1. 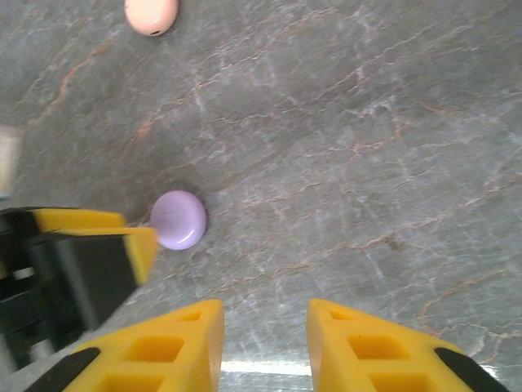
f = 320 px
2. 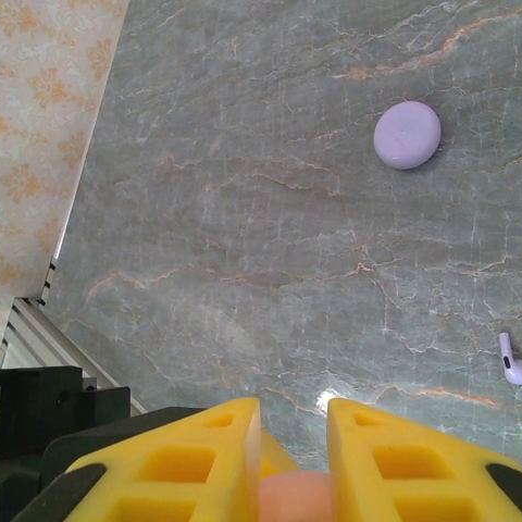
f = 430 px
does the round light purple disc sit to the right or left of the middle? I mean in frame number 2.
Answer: right
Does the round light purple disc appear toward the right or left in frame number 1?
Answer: left
